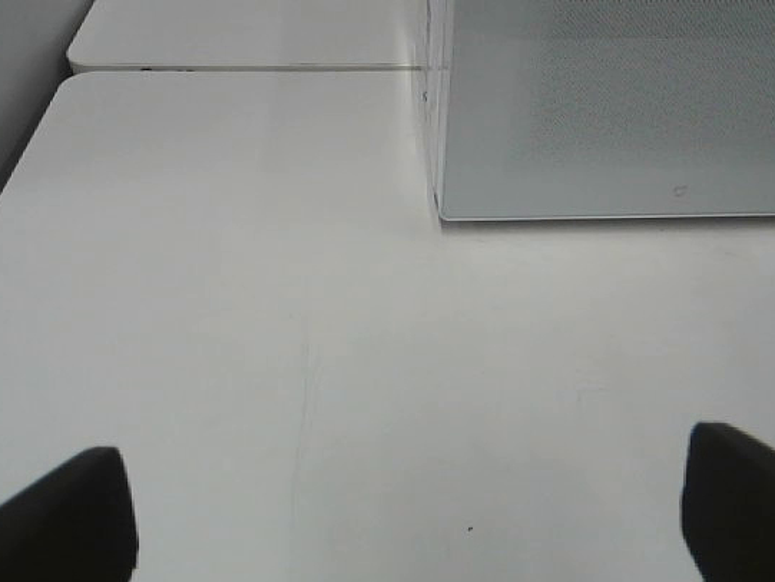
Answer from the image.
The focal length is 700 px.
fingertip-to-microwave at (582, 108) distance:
394 mm
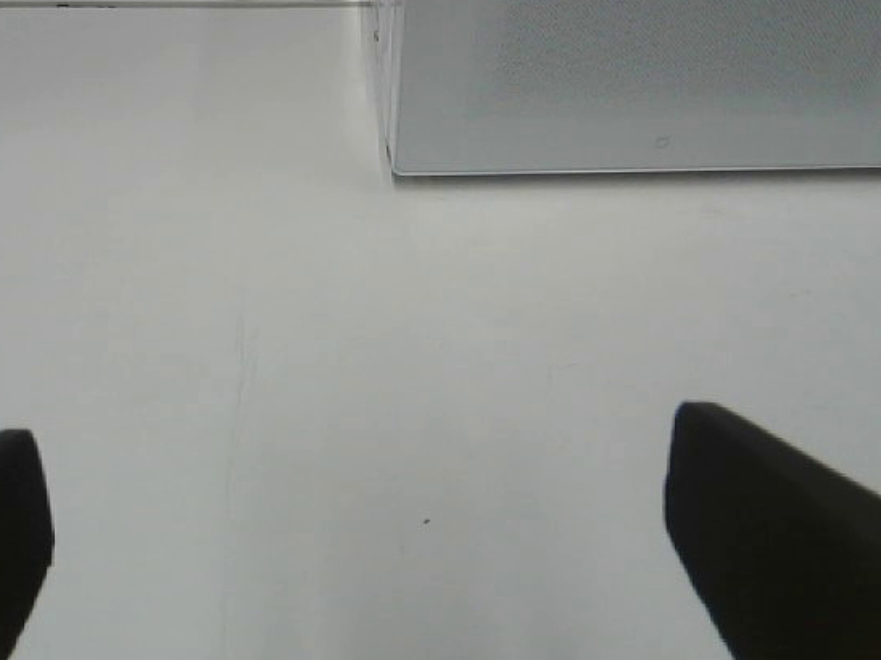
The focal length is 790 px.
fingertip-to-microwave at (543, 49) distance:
394 mm
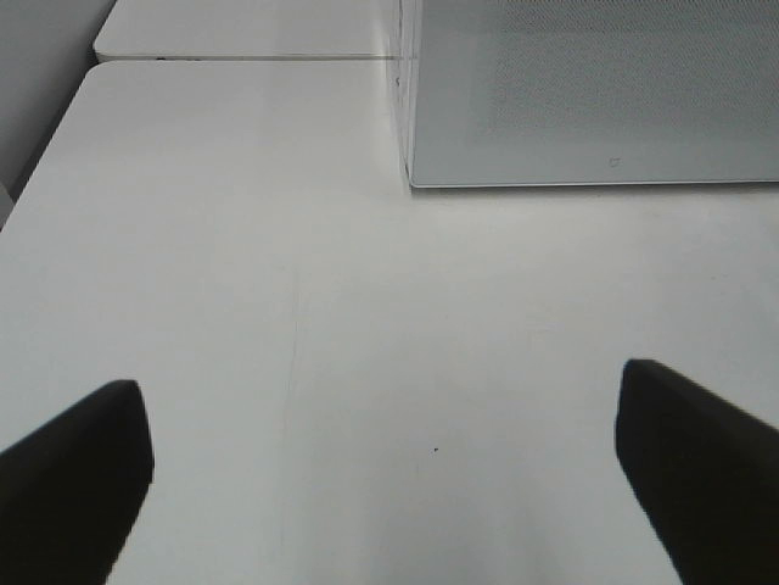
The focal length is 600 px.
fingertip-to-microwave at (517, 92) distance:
390 mm
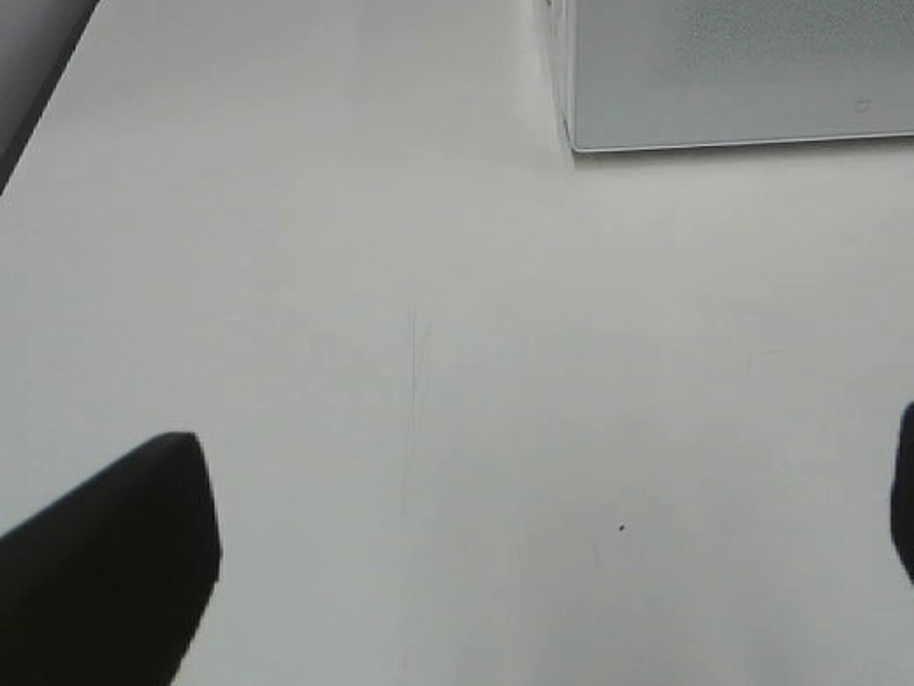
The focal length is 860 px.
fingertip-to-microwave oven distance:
394 mm
